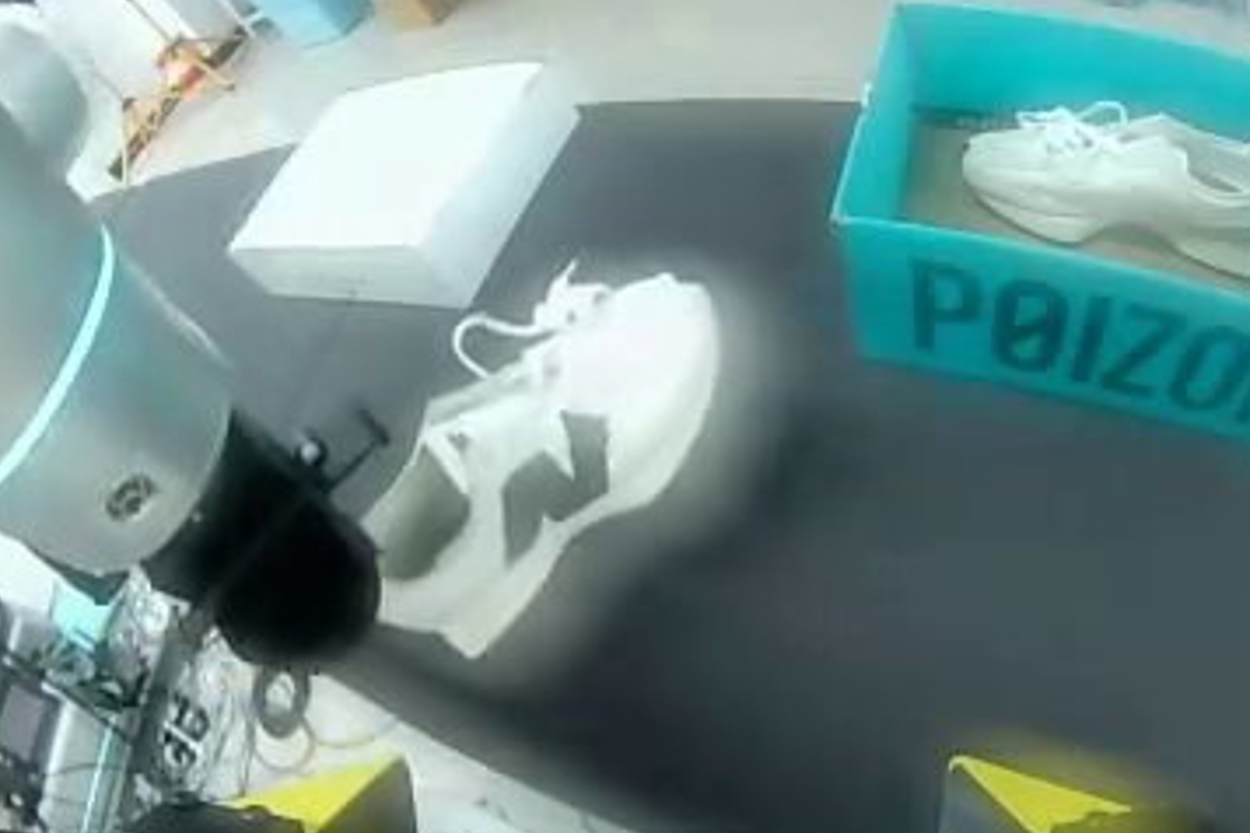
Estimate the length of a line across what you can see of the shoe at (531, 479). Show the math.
Actual size ≈ 25.3 cm
Endpoints: (453, 646), (622, 289)
Size in the image = √((622 - 453)² + (646 - 289)²) = 395 px
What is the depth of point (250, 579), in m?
0.251
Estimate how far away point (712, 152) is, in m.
0.705
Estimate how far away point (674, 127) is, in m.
0.737
